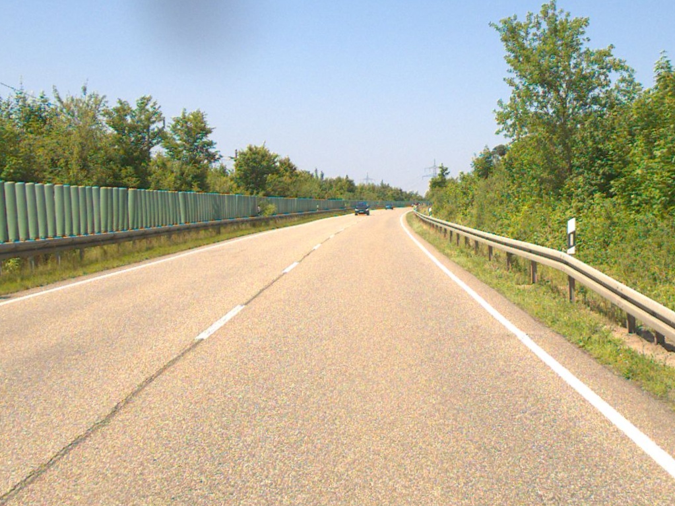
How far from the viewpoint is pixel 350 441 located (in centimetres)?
701

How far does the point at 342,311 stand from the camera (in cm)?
1556

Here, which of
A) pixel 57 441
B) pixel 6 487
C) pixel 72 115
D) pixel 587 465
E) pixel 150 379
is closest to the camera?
pixel 6 487

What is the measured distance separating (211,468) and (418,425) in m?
1.78

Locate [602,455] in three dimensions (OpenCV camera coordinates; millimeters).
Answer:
(1659, 1210, 6669)

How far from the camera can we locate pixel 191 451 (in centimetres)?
674

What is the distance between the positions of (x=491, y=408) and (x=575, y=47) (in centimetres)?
2893

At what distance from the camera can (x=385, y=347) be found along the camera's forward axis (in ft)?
38.4

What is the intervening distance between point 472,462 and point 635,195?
20.6 meters

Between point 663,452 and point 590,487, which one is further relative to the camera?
point 663,452

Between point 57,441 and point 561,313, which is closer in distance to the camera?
point 57,441

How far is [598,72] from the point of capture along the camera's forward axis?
1372 inches

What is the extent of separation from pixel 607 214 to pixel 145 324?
52.9ft

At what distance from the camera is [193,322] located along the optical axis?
14.0m

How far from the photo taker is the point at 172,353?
1106 centimetres

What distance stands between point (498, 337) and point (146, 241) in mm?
24441

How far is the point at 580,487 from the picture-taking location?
586 cm

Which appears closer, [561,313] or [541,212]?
[561,313]

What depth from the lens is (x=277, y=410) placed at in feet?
26.6

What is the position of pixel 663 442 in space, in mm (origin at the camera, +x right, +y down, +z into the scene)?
(2153, 1196, 7019)

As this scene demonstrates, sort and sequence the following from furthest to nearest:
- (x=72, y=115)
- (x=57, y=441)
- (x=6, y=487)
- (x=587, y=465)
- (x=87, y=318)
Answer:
(x=72, y=115), (x=87, y=318), (x=57, y=441), (x=587, y=465), (x=6, y=487)

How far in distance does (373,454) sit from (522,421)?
1489 mm

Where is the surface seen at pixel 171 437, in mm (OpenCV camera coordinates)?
(-1094, 1163, 7184)
